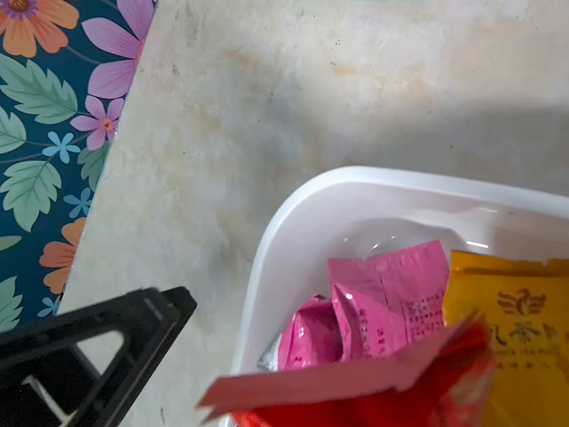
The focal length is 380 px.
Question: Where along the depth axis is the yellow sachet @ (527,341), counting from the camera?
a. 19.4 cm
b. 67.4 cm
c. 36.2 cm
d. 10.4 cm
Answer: d.

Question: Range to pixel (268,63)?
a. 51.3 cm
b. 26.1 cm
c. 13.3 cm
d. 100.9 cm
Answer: b.

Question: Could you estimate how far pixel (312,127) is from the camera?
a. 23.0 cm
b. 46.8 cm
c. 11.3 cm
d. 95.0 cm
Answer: a.

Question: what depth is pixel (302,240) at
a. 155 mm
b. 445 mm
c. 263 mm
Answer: a.

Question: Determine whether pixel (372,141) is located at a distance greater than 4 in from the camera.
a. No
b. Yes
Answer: b.

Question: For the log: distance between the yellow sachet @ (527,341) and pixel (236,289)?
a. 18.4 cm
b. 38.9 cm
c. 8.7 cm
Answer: a.

